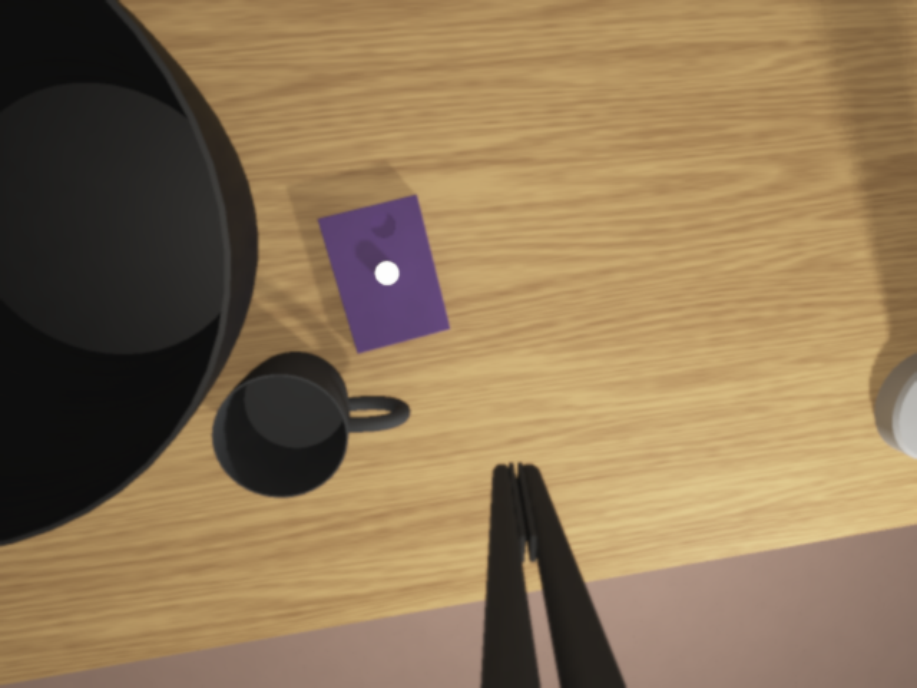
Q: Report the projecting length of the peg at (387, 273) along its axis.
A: 0.8 cm
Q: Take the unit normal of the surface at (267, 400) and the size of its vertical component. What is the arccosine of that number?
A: 0°
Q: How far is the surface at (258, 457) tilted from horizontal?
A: 87°
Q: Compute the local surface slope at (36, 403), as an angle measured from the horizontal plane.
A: 78°
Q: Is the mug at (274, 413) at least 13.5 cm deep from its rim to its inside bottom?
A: no
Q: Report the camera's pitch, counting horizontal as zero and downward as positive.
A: 74°
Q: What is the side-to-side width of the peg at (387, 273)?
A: 1.4 cm
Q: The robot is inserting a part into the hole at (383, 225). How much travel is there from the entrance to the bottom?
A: 0.3 cm
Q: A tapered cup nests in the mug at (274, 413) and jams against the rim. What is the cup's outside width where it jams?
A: 7.4 cm
